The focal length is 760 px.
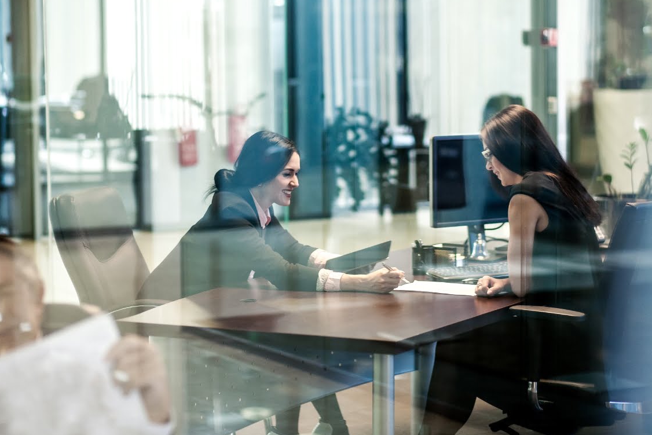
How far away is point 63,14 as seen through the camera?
2.41m

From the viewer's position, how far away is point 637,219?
2.28 m

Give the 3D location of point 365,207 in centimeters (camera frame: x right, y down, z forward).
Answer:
(29, -7, 561)

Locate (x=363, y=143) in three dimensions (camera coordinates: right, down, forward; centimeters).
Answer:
(29, -56, 573)

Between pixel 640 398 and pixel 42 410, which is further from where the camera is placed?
pixel 640 398

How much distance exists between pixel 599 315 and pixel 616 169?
56 cm

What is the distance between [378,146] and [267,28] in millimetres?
1565

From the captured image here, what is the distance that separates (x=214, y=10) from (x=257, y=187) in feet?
4.44

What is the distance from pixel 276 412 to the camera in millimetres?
2363

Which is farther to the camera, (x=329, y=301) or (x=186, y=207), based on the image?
(x=186, y=207)

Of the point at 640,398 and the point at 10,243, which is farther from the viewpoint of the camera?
the point at 640,398

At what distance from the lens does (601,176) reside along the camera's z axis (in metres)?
2.65

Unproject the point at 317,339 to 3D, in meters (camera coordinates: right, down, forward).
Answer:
(-0.02, 0.32, 2.00)

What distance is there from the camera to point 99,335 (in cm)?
162

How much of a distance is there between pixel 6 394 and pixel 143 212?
1598mm

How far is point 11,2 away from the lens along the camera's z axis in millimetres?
2057

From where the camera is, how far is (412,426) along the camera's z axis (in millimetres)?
2557

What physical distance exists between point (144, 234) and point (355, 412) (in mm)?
1111

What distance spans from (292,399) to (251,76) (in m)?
2.38

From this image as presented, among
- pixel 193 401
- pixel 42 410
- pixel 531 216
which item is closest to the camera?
pixel 42 410

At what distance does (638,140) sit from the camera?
2.61m

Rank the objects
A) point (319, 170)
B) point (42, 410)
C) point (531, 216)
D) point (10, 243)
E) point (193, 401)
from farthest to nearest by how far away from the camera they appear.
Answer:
point (319, 170) > point (531, 216) > point (193, 401) > point (10, 243) > point (42, 410)

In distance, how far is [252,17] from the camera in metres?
4.26
